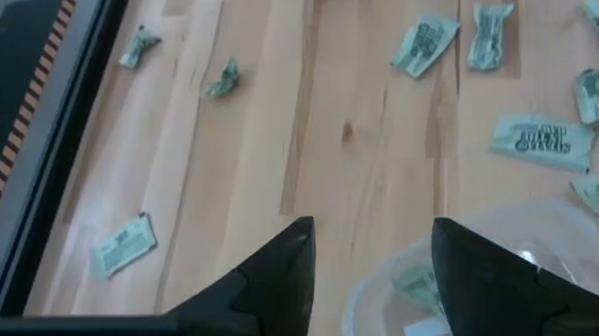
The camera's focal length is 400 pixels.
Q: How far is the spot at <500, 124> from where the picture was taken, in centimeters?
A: About 26.4 cm
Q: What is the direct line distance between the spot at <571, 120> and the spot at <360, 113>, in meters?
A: About 0.148 m
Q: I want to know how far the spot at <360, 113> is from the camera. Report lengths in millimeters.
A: About 311 mm
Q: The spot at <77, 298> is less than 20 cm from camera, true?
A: No
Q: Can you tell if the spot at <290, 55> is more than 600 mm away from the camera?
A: No
